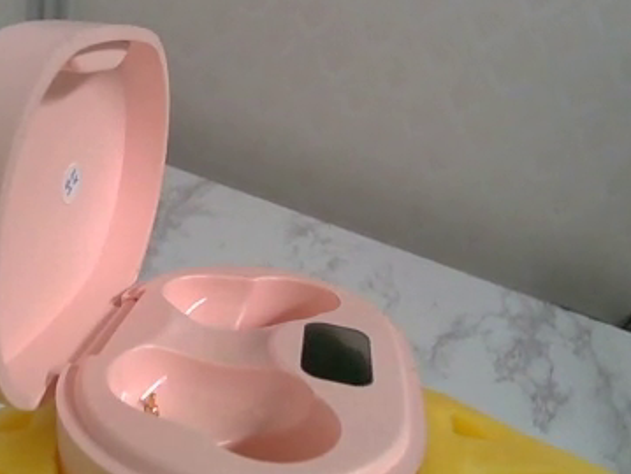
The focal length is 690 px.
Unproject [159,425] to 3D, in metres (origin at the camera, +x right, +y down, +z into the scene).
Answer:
(-0.015, 0.018, 0.066)

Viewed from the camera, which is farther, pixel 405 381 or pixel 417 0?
pixel 417 0

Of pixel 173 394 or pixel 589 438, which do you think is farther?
pixel 589 438

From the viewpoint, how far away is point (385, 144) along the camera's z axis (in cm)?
76.7

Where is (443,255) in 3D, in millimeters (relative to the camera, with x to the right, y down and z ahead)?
(144, 21, 813)

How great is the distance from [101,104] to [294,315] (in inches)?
1.78

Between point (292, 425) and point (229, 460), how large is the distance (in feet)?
0.04

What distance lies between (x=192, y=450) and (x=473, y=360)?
580 millimetres

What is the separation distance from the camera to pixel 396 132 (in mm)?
756

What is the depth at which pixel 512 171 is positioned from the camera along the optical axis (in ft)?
2.43

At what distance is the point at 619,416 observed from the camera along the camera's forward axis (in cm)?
60.3

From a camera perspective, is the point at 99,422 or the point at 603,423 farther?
the point at 603,423

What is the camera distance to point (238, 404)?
0.08m

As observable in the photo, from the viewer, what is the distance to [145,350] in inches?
3.08

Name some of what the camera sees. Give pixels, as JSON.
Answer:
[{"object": "case", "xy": [238, 453]}]

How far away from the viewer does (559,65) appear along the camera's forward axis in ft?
2.23

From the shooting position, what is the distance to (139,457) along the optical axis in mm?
61

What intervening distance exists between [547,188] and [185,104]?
41.3 cm
